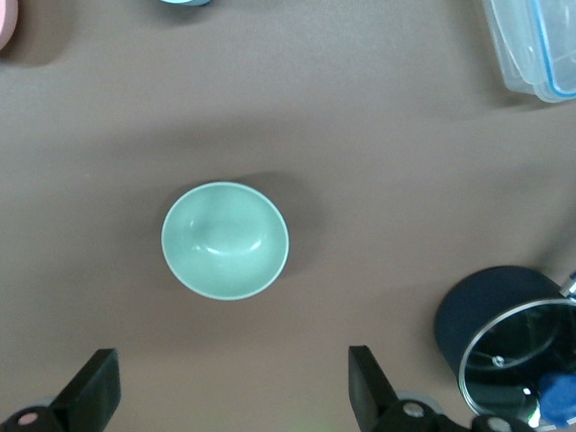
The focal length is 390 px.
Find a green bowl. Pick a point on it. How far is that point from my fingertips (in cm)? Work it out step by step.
Where the fingertips would meet: at (235, 351), depth ≈ 16.4 cm
Green bowl: at (225, 238), depth ≈ 46.8 cm
Ahead = object depth - fingertip depth = 46.8 - 16.4 = 30.4 cm
Right of the fingertips ≈ -3.1 cm
Down from the fingertips ≈ -2.5 cm
Total distance = √(ahead² + right² + down²) = √(30.4² + (-3.1)² + (-2.5)²) = 30.7 cm
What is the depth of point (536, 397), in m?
0.40
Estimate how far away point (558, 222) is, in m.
0.45
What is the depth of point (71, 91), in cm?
41.6
